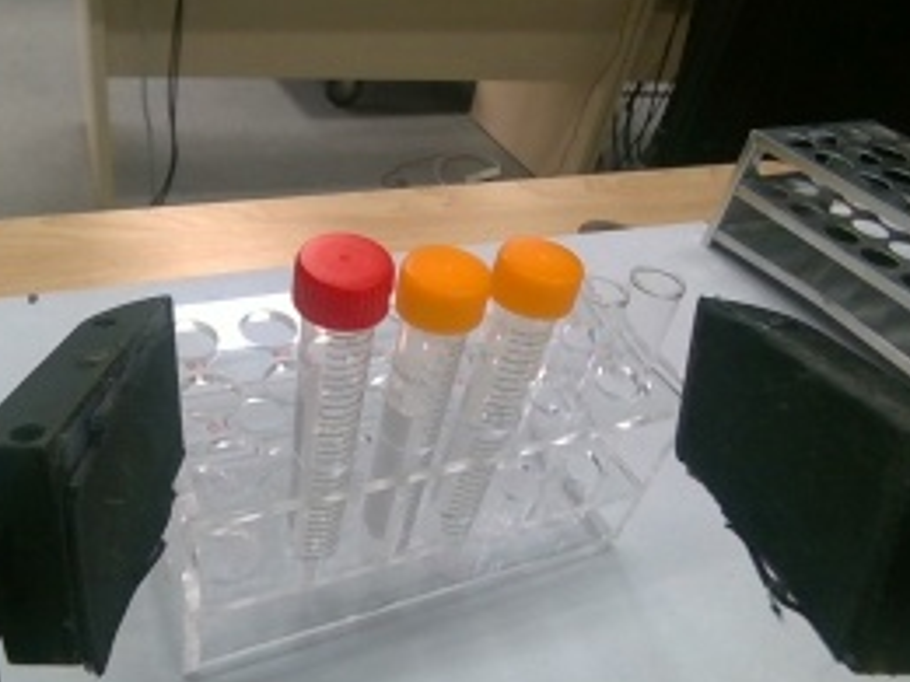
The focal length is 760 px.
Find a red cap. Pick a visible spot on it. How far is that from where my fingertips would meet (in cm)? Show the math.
Where the fingertips would meet: at (420, 349), depth ≈ 11.2 cm
Red cap: at (344, 267), depth ≈ 15.6 cm
Ahead = object depth − fingertip depth = 15.6 − 11.2 = 4.4 cm
Right of the fingertips ≈ -1.1 cm
Down from the fingertips ≈ -1.6 cm
Straight-line distance = √(ahead² + right² + down²) = √(4.4² + (-1.1)² + (-1.6)²) = 4.8 cm
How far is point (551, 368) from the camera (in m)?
0.229
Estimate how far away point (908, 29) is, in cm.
109.1
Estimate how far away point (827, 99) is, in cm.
123.3
